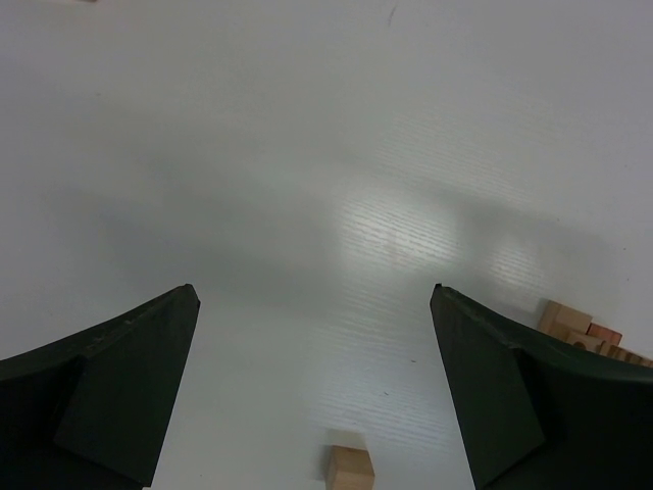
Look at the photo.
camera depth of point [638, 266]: 12.6 in
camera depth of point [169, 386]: 5.0 in
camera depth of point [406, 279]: 12.1 in
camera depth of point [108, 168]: 11.1 in
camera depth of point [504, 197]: 12.1 in
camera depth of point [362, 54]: 11.4 in
